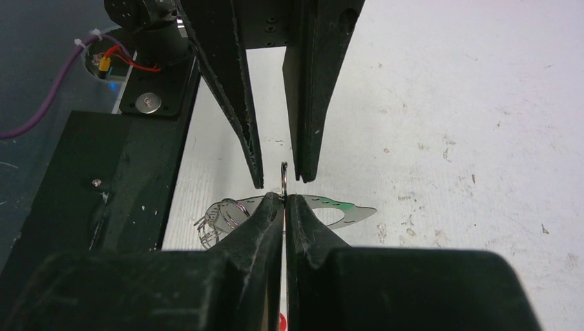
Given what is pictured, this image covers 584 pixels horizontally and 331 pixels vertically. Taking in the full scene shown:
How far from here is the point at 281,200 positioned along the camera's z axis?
0.14m

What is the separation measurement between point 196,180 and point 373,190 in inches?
7.81

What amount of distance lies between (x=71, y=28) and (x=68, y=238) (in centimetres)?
28.9

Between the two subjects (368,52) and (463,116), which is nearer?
(463,116)

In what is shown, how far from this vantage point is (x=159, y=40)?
33.9cm

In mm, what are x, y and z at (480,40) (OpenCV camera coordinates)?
(299, -195, 464)

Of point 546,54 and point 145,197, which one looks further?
point 546,54

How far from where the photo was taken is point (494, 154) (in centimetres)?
37.6

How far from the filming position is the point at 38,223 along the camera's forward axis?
0.961 ft

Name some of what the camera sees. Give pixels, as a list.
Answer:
- keyring (284, 169)

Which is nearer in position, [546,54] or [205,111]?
[205,111]

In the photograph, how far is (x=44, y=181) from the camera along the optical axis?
0.31 meters

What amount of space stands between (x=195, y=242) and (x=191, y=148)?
0.11 m

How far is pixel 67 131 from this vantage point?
0.34 metres

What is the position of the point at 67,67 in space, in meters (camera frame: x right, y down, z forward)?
(-0.279, -0.121, 0.370)

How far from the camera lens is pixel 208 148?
0.35 meters

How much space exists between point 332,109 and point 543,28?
407mm

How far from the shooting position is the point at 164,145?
34.1 centimetres
